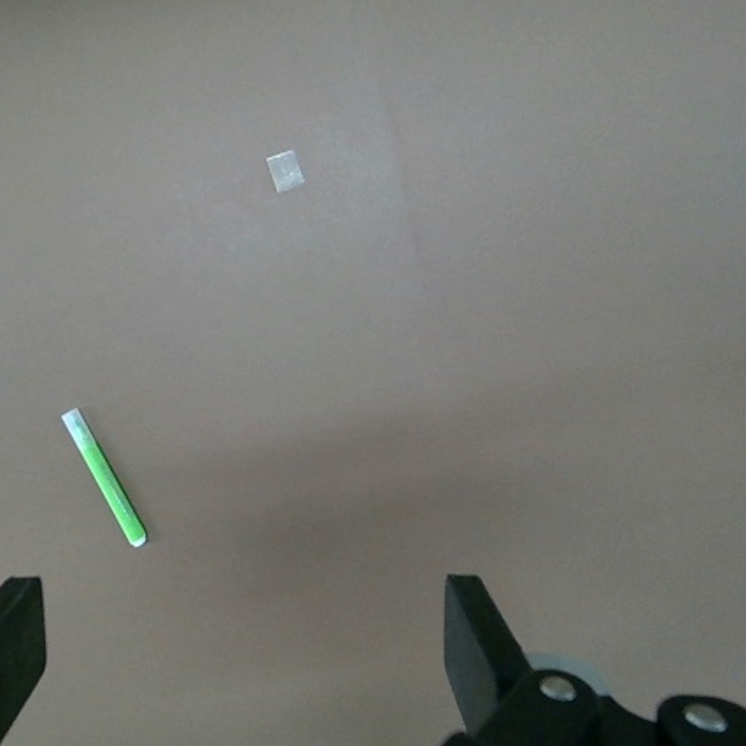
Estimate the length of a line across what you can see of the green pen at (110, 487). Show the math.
True span ≈ 12.9 cm
Edge pixels: (70, 413), (141, 543)
Apparent span = √((141 − 70)² + (543 − 413)²) = 148 px
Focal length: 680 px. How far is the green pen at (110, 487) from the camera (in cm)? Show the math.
Depth = focal length × true span / apparent span = 680 × 12.9 / 148 = 59.3 cm
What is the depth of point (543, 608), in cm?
57.6
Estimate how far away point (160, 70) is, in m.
0.561
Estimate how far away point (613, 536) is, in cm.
56.7
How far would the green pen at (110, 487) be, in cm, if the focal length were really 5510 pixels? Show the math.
Depth = focal length × true span / apparent span = 5510 × 12.9 / 148 = 480.3 cm
